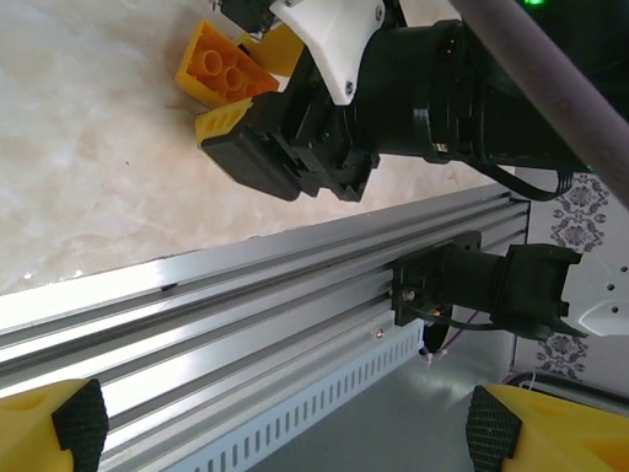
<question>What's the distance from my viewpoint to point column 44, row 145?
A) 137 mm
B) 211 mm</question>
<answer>B</answer>
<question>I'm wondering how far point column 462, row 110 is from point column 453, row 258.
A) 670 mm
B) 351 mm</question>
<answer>B</answer>
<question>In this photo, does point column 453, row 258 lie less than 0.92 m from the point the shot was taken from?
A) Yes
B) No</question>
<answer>A</answer>
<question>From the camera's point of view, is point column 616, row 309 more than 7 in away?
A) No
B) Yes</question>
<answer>B</answer>
